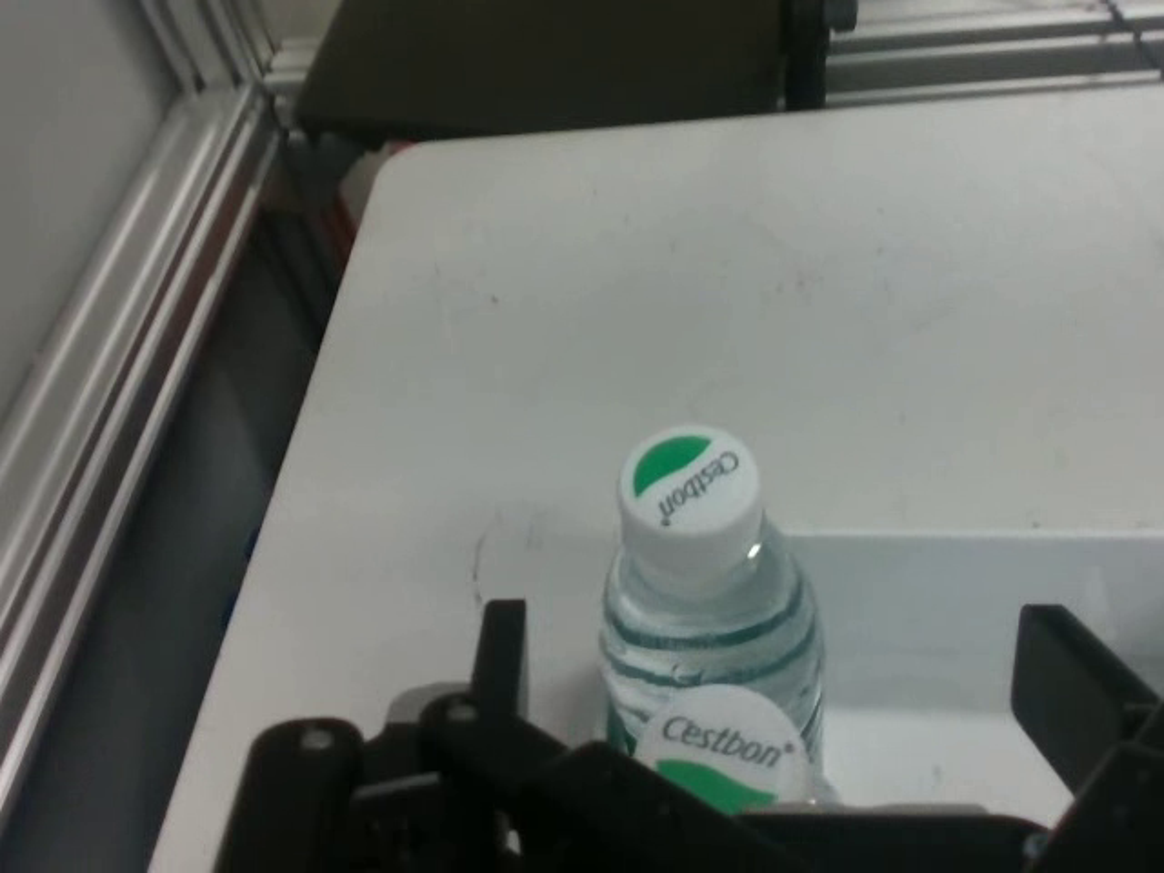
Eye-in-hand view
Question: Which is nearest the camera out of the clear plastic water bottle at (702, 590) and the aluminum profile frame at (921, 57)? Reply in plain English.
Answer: Going with the clear plastic water bottle.

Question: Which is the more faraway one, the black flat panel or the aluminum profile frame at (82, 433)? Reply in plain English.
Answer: The black flat panel, it's more distant.

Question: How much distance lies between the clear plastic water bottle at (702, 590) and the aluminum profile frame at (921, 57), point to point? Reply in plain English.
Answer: It comes to 603 mm.

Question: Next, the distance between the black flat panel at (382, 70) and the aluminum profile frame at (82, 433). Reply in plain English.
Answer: I'd say 309 mm.

